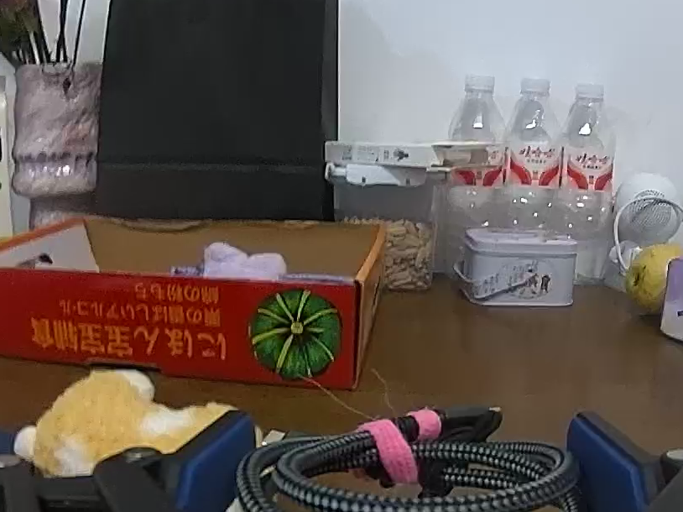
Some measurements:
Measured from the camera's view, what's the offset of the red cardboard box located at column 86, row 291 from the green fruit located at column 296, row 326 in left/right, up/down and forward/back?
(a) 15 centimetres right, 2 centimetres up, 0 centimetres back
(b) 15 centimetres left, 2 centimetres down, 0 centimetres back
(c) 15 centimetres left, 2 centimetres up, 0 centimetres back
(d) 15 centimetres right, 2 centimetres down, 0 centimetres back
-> c
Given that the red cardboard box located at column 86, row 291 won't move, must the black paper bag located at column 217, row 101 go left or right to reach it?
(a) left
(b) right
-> a
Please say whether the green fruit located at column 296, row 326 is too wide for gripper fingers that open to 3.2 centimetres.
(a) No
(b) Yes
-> b
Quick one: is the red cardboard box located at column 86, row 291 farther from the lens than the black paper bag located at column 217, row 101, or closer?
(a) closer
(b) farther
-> a
